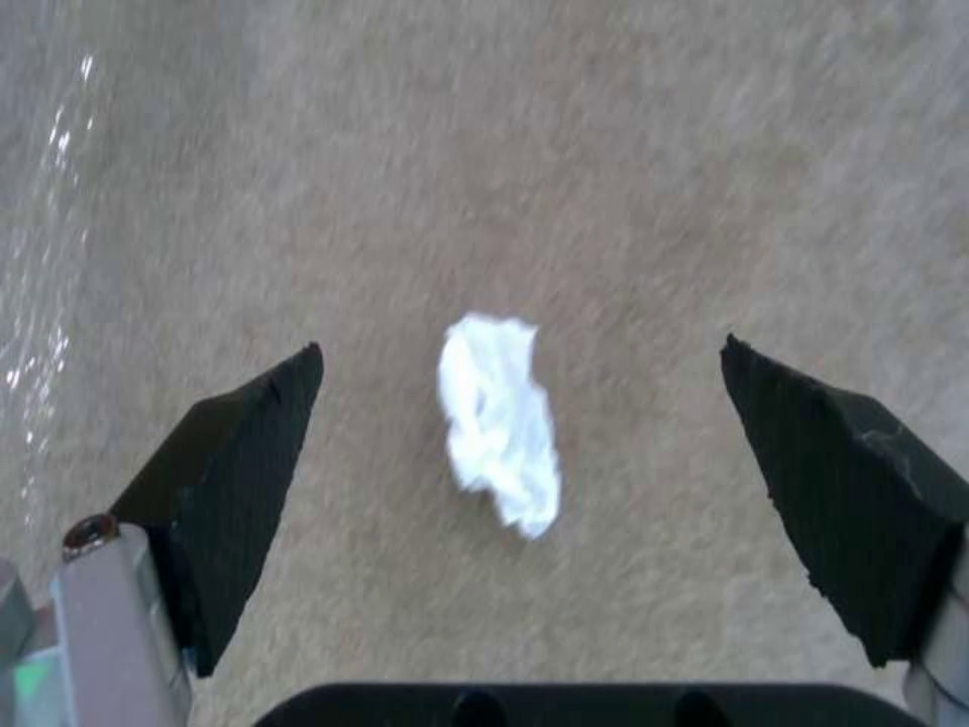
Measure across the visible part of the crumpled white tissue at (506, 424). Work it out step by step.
True span ≈ 4.1 cm
Opposite edges: (448, 434), (551, 418)
Span in the image = √((551 - 448)² + (434 - 418)²) = 104 px
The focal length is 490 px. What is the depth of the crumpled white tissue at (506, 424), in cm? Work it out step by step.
Distance from the camera = focal length × true span / span in the image = 490 × 4.1 / 104 = 19.3 cm
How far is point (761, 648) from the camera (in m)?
0.19
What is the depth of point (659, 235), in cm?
21.6
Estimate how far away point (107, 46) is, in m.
0.25
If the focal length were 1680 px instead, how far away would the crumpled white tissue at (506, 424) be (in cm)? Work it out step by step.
Distance from the camera = focal length × true span / span in the image = 1680 × 4.1 / 104 = 66.2 cm
